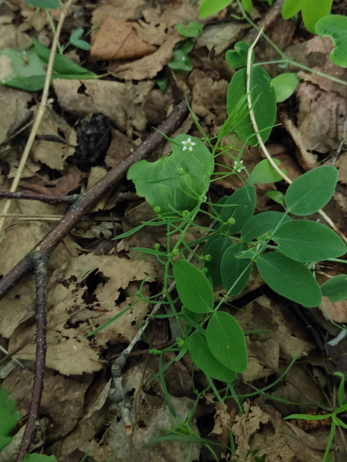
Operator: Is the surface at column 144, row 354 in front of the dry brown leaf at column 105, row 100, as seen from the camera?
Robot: yes
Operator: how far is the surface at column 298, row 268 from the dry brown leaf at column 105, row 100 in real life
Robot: 6.0in
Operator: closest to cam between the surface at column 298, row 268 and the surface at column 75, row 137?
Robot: the surface at column 298, row 268
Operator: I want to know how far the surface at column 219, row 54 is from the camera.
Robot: 8.3in
